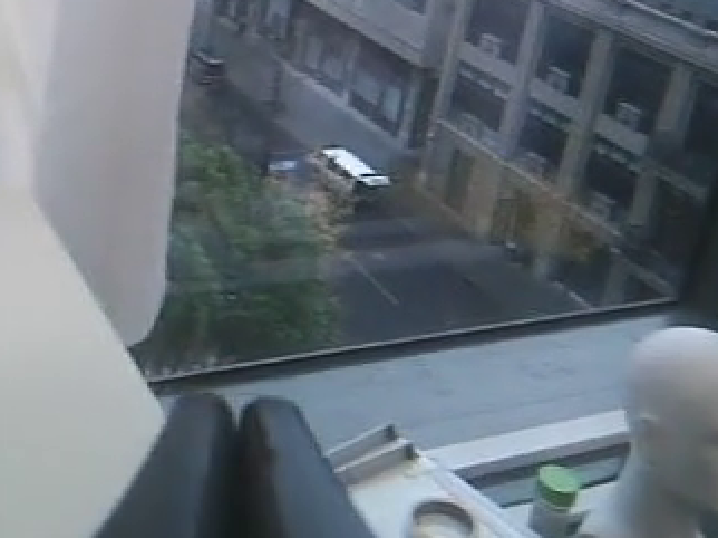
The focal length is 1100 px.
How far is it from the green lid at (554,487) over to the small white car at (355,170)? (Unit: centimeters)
69.6

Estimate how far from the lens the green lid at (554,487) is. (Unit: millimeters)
780

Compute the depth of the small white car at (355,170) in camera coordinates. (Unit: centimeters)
140.7

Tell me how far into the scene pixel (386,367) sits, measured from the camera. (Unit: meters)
1.130

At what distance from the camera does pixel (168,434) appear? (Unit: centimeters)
10.5

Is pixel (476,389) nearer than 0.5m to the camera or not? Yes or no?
no

